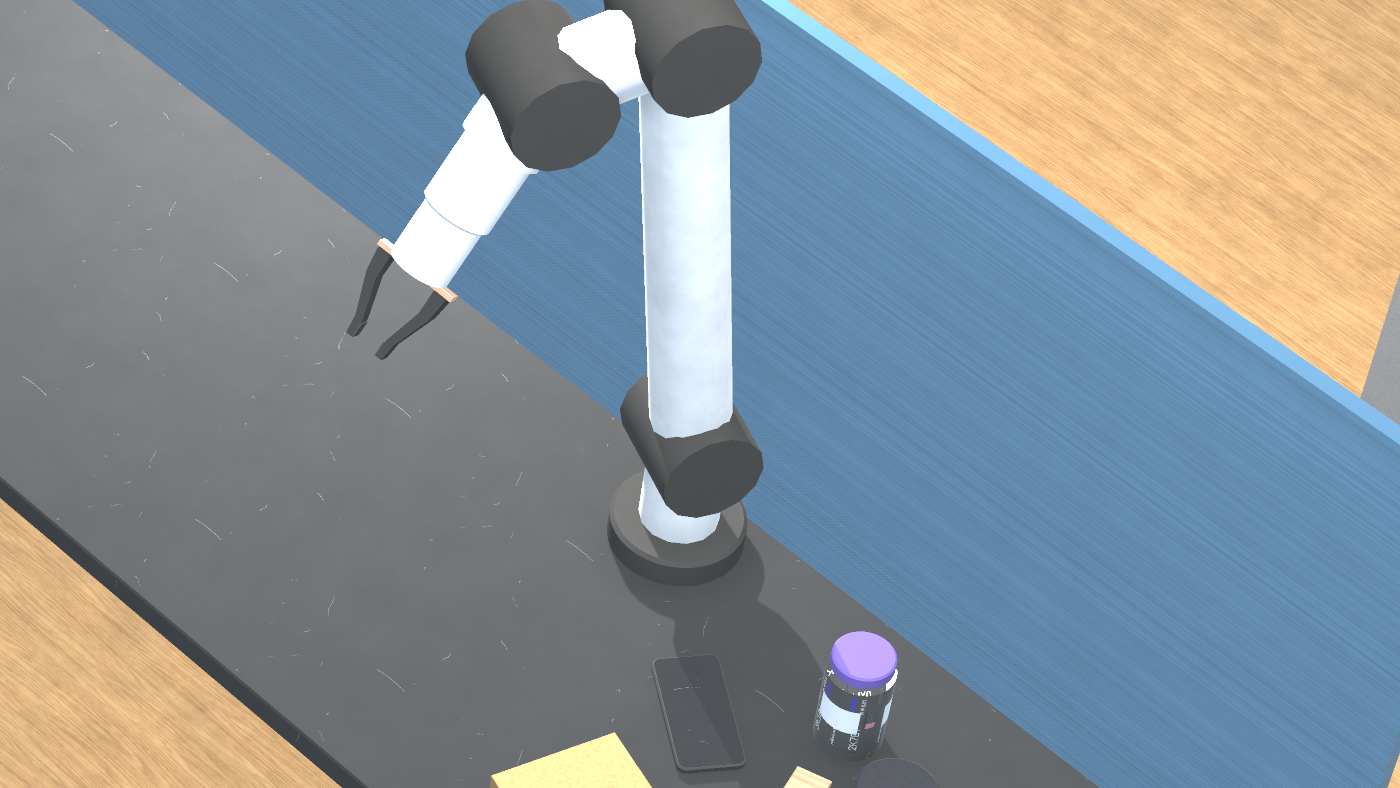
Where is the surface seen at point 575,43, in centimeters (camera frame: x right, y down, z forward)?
(-11.0, -31.0, 389.7)

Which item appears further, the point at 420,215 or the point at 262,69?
the point at 262,69

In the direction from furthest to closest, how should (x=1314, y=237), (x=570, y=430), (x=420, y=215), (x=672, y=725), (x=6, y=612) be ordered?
(x=1314, y=237) > (x=6, y=612) > (x=570, y=430) > (x=672, y=725) > (x=420, y=215)

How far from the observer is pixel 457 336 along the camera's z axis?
15.050ft

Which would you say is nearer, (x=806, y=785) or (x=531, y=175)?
(x=806, y=785)

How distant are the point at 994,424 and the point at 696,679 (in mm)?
406

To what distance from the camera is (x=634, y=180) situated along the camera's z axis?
463.1 centimetres

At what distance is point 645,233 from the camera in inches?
160.93

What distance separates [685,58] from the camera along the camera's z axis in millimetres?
3852

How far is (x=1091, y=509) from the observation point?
14.300 feet

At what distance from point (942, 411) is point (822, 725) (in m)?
0.40

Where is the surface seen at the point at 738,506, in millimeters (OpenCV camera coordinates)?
(39, 113, 4413)

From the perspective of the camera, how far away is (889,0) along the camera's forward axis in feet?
21.43

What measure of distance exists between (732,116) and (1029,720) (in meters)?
0.71

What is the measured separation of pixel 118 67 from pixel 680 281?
98.7cm

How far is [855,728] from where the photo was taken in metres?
4.20

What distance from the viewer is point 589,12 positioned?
454.8 cm
